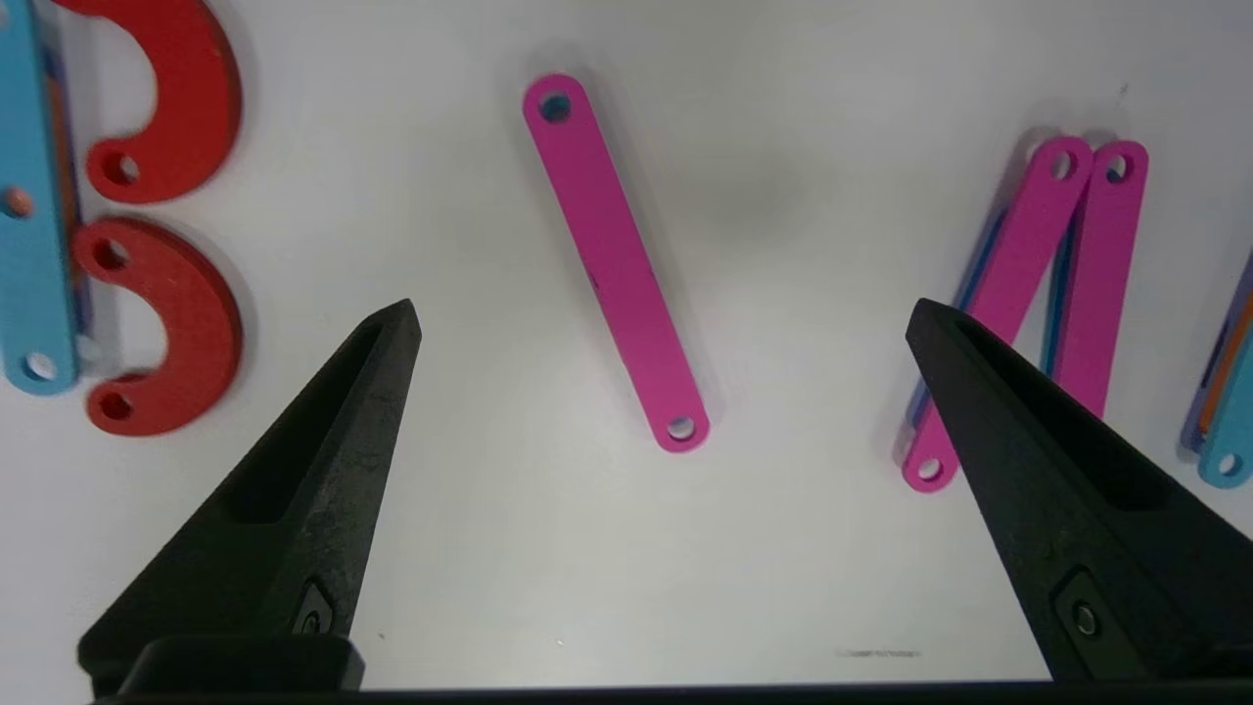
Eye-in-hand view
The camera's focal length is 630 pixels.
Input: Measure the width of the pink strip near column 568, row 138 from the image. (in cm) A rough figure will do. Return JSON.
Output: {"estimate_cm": 2}
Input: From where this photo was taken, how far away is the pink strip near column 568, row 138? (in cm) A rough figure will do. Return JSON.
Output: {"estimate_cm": 19}
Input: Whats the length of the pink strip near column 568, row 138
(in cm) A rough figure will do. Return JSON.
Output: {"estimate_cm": 13}
